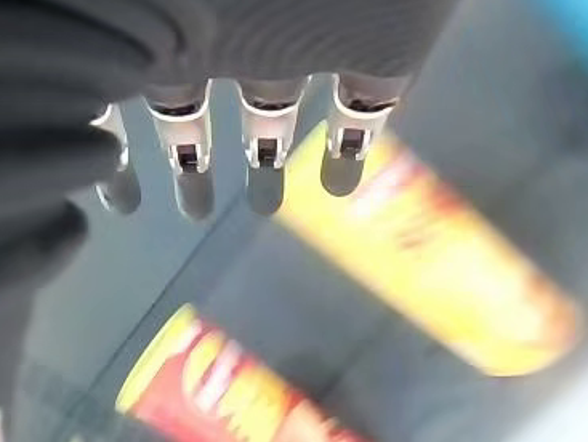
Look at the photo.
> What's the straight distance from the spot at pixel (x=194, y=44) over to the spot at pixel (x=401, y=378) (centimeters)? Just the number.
43.5
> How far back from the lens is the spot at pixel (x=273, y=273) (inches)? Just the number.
20.1
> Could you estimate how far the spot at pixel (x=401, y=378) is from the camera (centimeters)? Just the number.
45.7
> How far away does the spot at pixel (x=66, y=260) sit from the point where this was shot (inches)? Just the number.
2.9
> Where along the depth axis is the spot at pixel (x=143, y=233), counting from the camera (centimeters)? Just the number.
49.7
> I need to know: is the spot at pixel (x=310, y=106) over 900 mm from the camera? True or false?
False.
